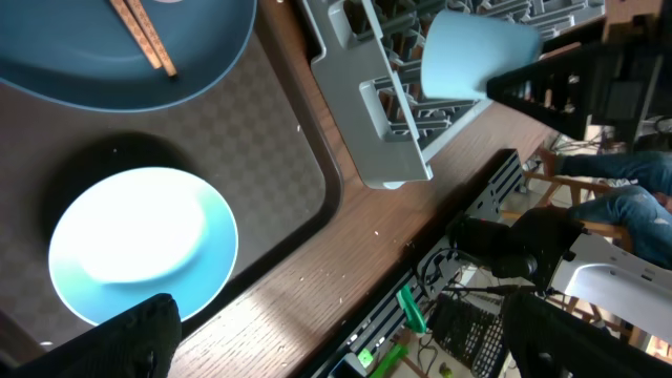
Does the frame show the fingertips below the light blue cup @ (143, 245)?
Yes.

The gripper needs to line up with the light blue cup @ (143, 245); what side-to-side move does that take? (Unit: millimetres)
For the light blue cup @ (143, 245): 159 millimetres left.

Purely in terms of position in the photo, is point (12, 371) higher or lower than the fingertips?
In the photo, point (12, 371) appears lower than the fingertips.

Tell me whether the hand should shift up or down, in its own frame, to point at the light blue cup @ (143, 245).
For pointing at the light blue cup @ (143, 245), the required vertical shift in the end effector's frame is down.

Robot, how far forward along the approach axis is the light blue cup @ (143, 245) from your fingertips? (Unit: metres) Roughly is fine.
About 0.16 metres along the axis.

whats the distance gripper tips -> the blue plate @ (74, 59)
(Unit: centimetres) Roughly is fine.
Roughly 27 centimetres.

